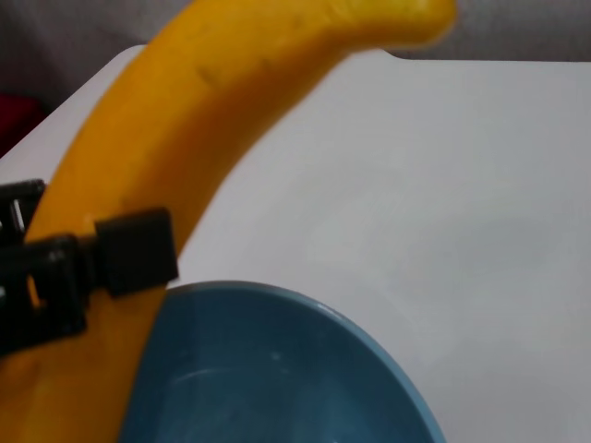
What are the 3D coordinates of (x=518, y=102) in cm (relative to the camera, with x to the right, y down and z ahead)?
(16.4, -9.1, 42.7)

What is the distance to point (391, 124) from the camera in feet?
1.521

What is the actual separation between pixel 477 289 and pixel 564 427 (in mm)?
87

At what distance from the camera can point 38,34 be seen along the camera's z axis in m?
0.829

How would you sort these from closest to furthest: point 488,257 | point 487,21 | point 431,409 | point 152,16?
point 431,409 < point 488,257 < point 487,21 < point 152,16

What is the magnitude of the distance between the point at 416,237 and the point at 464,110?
0.136 metres

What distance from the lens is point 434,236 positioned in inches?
14.20

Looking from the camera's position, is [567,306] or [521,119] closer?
[567,306]

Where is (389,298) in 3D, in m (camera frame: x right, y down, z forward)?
(0.053, 0.046, 0.338)

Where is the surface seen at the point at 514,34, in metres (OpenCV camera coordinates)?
(0.179, -0.158, 0.474)

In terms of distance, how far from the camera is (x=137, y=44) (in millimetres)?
737

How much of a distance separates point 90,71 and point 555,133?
0.688 meters

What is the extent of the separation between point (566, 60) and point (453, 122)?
0.119 m

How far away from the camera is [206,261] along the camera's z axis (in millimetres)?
420

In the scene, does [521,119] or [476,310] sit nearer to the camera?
[476,310]

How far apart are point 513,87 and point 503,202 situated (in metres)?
0.128

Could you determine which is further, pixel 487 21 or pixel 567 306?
pixel 487 21

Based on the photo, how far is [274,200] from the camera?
444 millimetres

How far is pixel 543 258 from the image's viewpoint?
0.322 meters

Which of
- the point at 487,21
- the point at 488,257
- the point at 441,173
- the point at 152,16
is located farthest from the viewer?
the point at 152,16

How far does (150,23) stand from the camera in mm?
699

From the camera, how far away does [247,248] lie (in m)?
0.414

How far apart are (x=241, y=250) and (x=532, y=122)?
0.757 feet
